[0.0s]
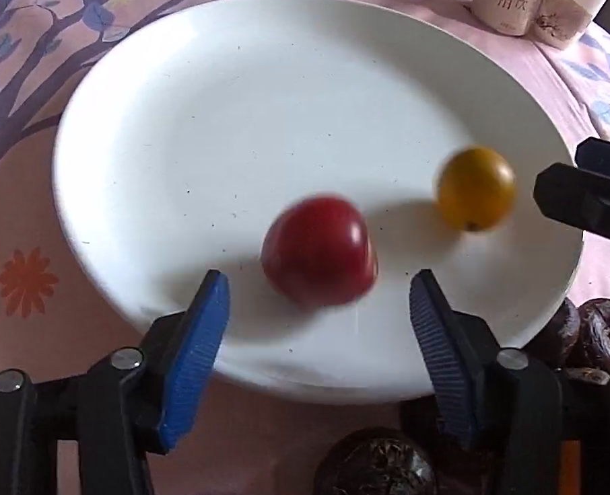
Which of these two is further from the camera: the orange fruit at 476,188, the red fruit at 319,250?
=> The orange fruit
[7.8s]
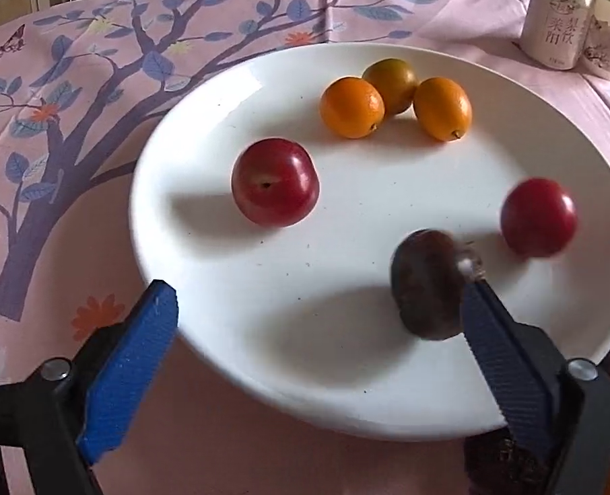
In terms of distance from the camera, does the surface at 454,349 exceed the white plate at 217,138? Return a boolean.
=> False
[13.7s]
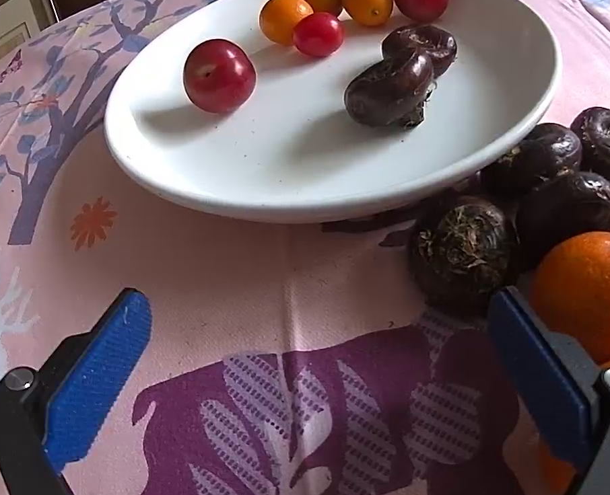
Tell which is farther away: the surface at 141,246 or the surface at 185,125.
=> The surface at 185,125
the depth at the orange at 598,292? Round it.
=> 9 centimetres
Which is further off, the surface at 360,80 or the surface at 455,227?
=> The surface at 360,80
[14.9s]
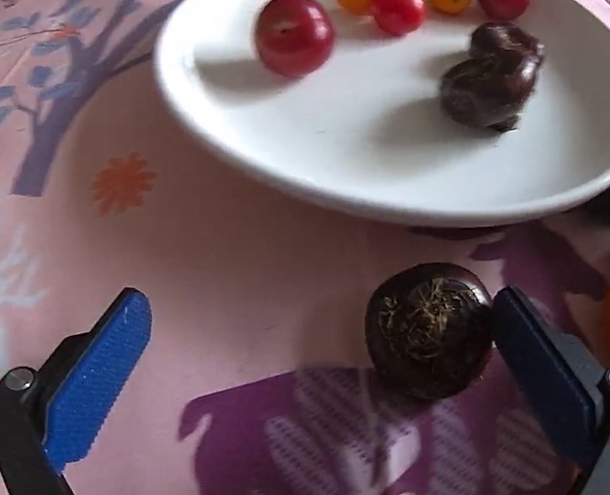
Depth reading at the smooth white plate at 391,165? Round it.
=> 16 centimetres
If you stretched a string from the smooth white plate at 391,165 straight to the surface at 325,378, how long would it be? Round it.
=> 9 centimetres
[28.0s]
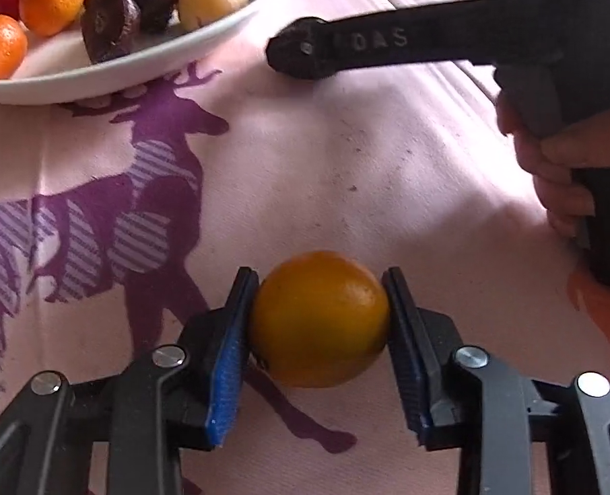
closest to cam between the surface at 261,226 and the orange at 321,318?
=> The orange at 321,318
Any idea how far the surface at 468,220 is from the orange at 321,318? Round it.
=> 10 centimetres
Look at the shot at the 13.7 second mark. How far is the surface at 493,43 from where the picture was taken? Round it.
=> 21 centimetres
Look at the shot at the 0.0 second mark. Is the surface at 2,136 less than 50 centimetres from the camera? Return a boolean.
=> True
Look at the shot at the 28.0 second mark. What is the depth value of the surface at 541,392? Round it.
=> 8 centimetres
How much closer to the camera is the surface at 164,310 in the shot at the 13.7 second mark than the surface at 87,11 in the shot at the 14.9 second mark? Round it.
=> 11 centimetres
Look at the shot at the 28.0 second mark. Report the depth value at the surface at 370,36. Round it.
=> 13 centimetres
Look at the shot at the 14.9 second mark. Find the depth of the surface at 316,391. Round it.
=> 13 centimetres
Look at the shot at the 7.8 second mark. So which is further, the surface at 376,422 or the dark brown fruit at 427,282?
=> The dark brown fruit at 427,282
